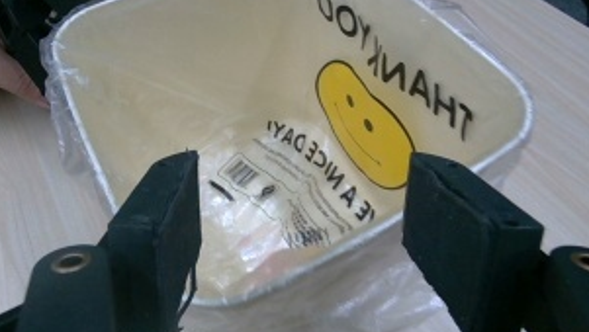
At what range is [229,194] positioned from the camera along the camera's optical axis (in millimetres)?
292

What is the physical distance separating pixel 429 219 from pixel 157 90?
0.624 feet

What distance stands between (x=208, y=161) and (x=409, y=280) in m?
0.170

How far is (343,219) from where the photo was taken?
0.939 ft

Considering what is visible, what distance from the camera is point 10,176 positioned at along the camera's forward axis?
0.978 ft

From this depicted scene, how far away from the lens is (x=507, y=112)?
173 mm

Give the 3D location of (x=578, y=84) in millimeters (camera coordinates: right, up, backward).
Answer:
(242, 70, -377)

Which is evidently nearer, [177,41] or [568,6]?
[177,41]

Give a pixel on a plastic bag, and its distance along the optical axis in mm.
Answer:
(361, 120), 255 mm

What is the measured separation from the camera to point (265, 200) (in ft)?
0.953

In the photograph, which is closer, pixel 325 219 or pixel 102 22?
pixel 102 22

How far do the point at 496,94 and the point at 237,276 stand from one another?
0.173m

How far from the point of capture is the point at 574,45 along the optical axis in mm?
406

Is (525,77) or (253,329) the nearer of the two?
(253,329)

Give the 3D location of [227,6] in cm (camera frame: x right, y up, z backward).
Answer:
(-3.7, 8.8, -22.9)

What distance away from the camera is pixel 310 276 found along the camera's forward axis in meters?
0.130

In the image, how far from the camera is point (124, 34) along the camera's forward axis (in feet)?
0.670

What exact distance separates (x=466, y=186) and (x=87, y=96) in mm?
151
